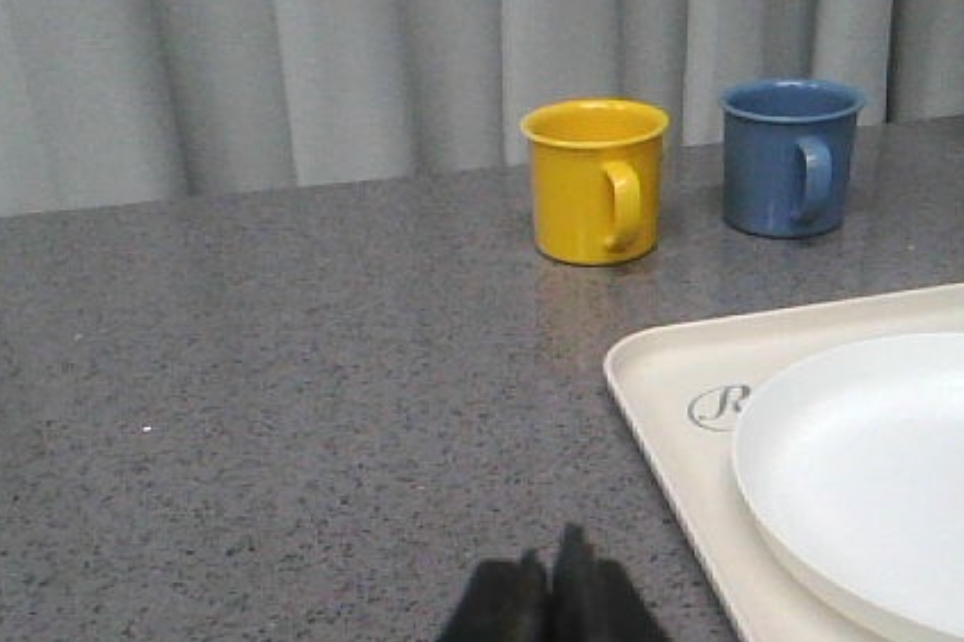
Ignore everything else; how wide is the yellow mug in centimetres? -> Close to 6.5 centimetres.
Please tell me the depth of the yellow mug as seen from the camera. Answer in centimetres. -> 55.0 centimetres.
